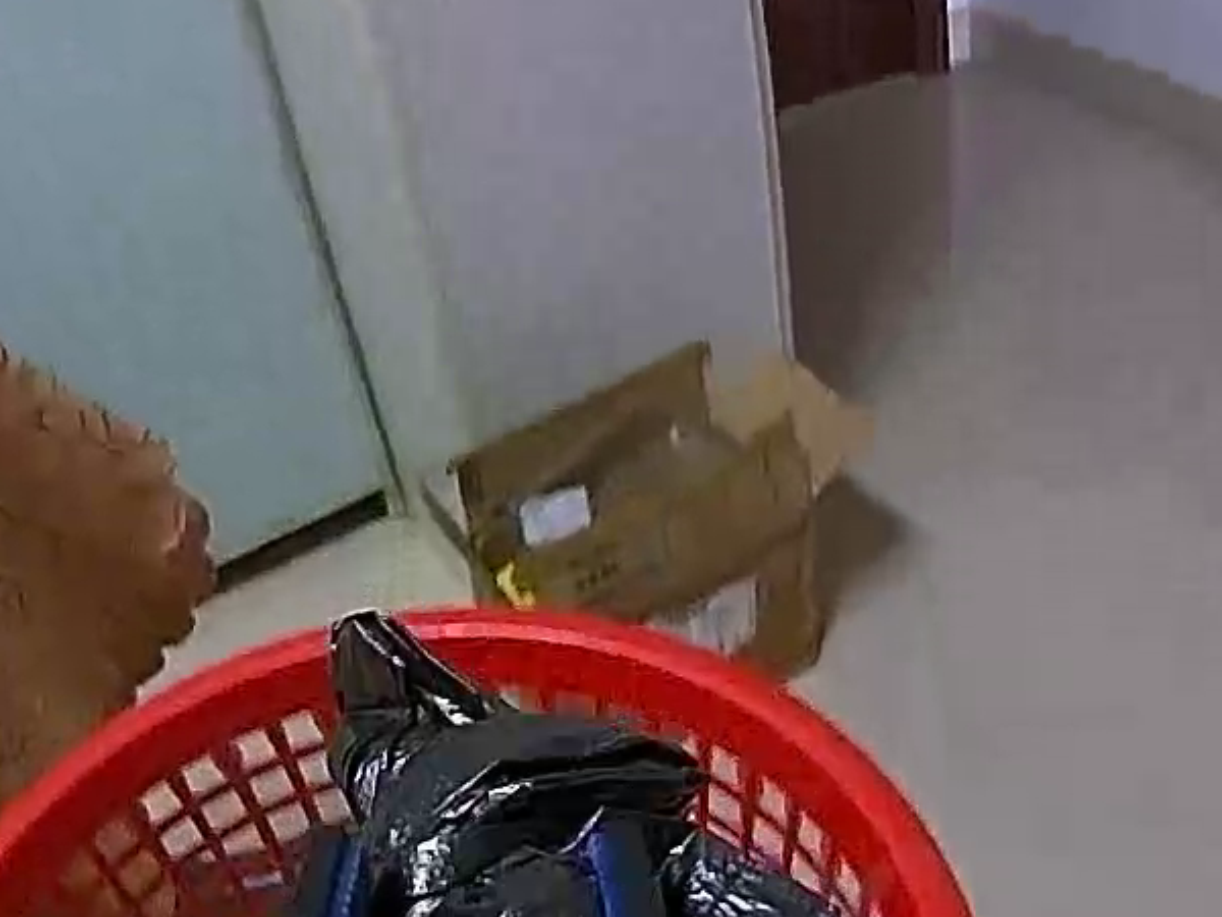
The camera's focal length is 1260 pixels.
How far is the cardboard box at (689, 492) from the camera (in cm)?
103.9
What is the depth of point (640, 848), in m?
0.115
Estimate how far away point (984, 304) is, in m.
1.489
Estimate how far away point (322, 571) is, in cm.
135.8
